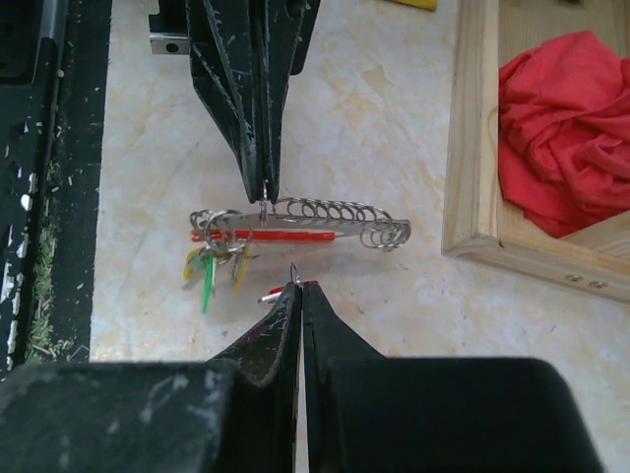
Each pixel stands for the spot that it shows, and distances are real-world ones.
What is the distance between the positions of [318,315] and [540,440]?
79 mm

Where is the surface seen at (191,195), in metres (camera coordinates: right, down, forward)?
(-0.094, -0.034, 0.295)

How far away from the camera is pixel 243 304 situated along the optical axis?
27.6cm

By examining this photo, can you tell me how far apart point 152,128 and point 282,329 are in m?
0.27

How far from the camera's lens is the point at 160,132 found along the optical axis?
0.31m

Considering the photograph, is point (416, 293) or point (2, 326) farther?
point (416, 293)

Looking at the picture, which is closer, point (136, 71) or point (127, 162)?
point (127, 162)

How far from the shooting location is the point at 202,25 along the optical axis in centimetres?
17.3

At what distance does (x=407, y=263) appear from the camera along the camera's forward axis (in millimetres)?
318

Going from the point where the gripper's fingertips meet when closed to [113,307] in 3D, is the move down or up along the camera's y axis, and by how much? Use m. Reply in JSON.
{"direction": "down", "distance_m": 0.025}

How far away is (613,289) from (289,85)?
0.33 meters

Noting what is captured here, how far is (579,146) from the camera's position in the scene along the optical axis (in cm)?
32.0

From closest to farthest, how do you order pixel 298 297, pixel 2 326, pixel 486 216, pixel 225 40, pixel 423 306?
1. pixel 298 297
2. pixel 225 40
3. pixel 2 326
4. pixel 486 216
5. pixel 423 306

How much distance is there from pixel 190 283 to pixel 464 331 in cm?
21.6

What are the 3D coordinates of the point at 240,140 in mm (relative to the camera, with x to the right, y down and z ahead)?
(-35, -47, 182)

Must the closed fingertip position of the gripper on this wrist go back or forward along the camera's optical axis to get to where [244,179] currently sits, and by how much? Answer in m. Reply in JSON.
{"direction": "forward", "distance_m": 0.031}

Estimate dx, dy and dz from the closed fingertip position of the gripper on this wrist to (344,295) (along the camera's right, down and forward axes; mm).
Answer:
(26, 22, 147)

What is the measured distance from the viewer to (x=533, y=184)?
34.0 centimetres

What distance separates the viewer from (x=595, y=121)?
1.024 ft

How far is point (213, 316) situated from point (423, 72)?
319 mm

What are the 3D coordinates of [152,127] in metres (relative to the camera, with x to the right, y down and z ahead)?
(-0.130, -0.090, 0.307)

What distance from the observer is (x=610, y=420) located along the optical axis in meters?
0.31

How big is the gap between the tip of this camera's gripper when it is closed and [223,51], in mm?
100

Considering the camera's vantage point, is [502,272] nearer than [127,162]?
No

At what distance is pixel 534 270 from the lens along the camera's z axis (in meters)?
0.32

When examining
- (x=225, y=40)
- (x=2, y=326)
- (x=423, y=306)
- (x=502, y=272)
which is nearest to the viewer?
(x=225, y=40)
